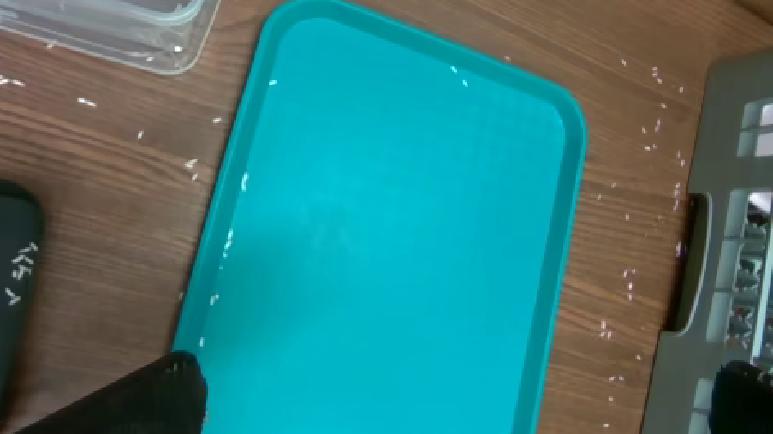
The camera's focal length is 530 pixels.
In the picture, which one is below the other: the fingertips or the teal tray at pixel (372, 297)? In the picture, the fingertips are below the teal tray at pixel (372, 297).
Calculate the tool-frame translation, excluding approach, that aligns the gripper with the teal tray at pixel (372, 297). The gripper should go 7.1 cm left and 19.3 cm down.
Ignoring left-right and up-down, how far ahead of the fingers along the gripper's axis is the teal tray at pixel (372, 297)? Around 27.8 cm forward.
